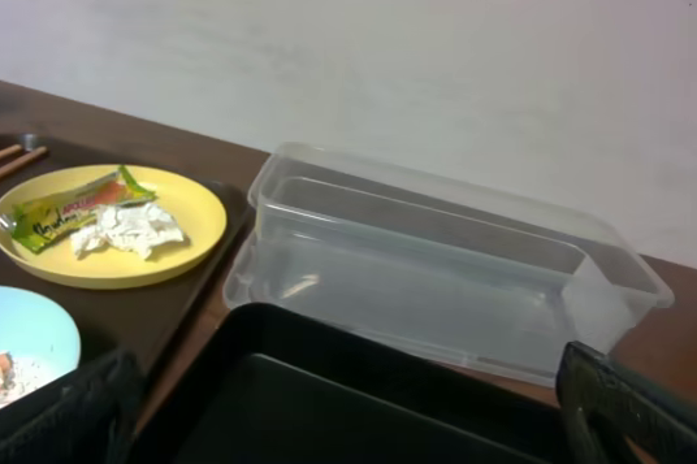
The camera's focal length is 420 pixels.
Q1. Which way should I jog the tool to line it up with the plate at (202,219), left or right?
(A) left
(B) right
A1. (A)

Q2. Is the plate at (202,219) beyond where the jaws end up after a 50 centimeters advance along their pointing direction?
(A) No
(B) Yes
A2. (A)

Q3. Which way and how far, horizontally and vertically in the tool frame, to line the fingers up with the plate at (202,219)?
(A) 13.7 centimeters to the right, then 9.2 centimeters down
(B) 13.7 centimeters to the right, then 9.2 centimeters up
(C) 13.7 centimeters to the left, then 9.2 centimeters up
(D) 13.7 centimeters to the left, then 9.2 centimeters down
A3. (D)

